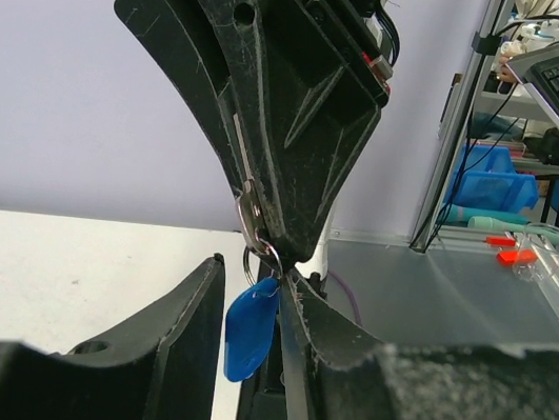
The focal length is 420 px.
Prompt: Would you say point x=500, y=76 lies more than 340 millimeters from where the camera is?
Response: Yep

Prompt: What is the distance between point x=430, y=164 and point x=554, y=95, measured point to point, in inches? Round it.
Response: About 11 inches

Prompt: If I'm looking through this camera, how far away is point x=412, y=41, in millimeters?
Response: About 669 millimeters

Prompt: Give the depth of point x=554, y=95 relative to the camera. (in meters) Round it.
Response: About 0.53 meters

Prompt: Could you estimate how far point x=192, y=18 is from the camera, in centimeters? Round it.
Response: About 15 centimeters

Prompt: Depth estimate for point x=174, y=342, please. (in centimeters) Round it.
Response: About 8 centimeters

